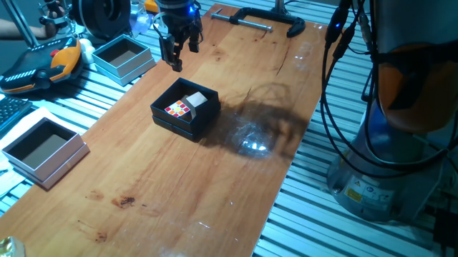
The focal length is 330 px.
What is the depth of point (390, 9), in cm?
45.6
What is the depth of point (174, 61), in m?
0.770
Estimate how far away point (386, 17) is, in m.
0.466
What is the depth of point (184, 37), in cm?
75.2
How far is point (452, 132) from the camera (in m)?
0.480
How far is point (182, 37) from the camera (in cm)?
74.8
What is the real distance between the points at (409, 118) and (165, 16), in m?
0.515
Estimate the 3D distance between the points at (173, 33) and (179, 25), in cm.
2.5
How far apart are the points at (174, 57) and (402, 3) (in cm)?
48.0
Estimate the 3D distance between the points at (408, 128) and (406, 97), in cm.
5.1
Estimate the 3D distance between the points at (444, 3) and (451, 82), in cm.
10.5
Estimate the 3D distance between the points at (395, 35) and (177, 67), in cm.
48.4
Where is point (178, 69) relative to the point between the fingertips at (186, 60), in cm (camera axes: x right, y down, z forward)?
-1.4, 3.0, -3.7
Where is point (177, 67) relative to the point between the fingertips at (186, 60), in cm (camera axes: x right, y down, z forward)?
-1.5, 2.6, -4.1
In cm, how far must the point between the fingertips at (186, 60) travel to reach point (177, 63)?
5.5
